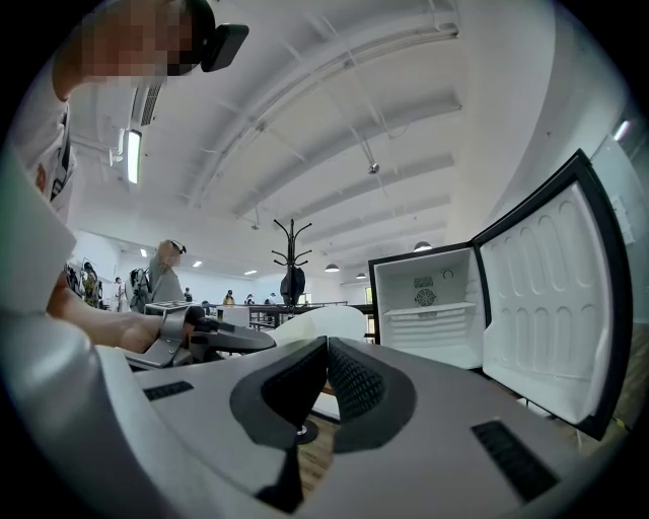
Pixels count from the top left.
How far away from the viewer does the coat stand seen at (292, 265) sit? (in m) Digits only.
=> 1.339
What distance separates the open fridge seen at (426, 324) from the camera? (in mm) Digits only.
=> 684
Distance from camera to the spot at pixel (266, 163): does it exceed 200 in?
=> no
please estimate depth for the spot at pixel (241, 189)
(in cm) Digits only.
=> 304.5
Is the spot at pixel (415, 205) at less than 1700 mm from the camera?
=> no
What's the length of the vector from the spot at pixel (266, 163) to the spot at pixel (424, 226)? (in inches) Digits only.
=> 190.7
